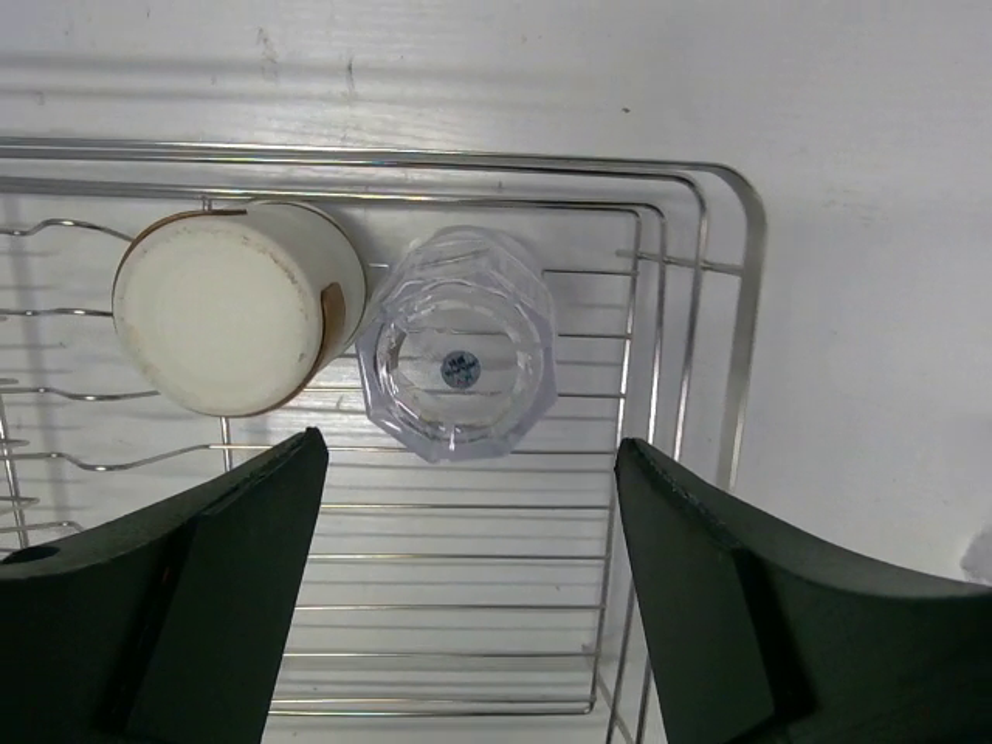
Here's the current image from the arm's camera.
Should someone behind the camera, looking the same way, grab the cup with their right or left hand to avoid reaching across their body?
Answer: Left.
The cup would vanish from the frame earliest under a pan in which direction, left or right?
Answer: Right.
